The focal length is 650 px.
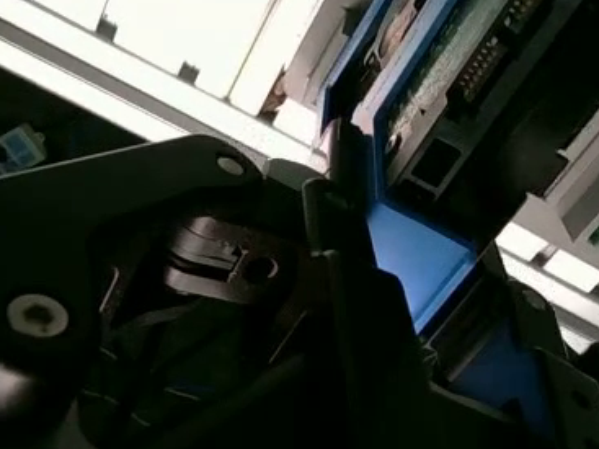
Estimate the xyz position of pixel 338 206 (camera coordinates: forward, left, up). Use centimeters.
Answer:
(11.7, -0.7, 0.3)

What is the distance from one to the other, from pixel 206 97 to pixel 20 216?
0.756 ft

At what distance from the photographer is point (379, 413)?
7.3 cm

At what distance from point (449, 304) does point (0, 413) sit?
8.8 cm

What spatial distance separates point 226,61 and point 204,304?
207 millimetres

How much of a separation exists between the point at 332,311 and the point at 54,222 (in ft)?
0.12

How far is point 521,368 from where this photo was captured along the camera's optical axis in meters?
0.10

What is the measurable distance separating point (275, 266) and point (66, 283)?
0.138ft

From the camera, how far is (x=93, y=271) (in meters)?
0.08

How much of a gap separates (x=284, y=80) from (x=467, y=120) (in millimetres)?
185

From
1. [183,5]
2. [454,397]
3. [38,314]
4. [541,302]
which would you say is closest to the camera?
[38,314]

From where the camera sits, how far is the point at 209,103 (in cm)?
30.6

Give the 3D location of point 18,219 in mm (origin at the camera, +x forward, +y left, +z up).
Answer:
(81, 34, 1)

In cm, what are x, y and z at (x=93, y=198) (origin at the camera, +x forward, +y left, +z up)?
(9.0, 2.8, 0.4)

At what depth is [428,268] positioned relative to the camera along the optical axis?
12.6cm

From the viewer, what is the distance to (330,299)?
0.291 ft

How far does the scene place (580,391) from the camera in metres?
0.10

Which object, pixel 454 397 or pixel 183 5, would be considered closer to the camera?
pixel 454 397

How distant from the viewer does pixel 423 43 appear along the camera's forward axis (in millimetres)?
143

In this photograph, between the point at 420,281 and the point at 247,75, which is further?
the point at 247,75

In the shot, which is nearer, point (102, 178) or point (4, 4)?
point (102, 178)

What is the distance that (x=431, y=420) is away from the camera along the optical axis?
76 mm

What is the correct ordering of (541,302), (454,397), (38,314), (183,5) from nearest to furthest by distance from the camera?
(38,314)
(454,397)
(541,302)
(183,5)
